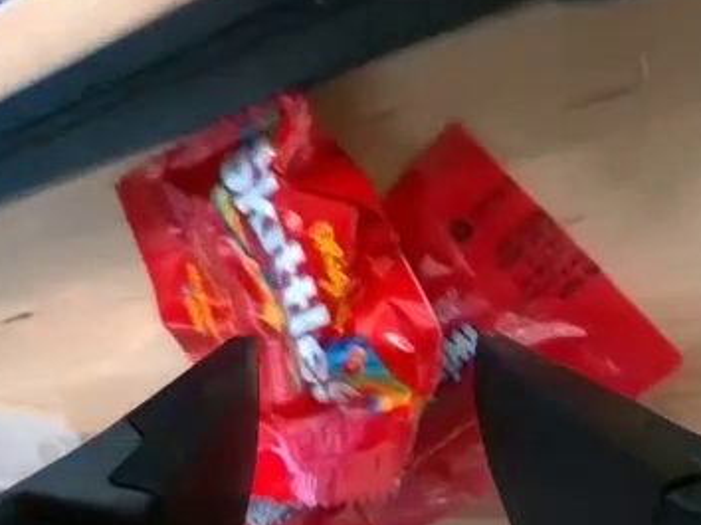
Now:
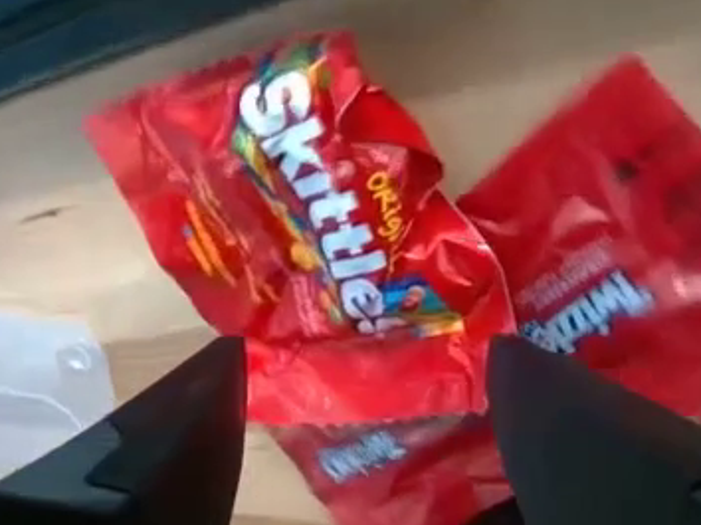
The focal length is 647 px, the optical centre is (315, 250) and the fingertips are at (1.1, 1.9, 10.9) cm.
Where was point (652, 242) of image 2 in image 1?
[492, 294]
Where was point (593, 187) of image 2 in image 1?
[439, 244]
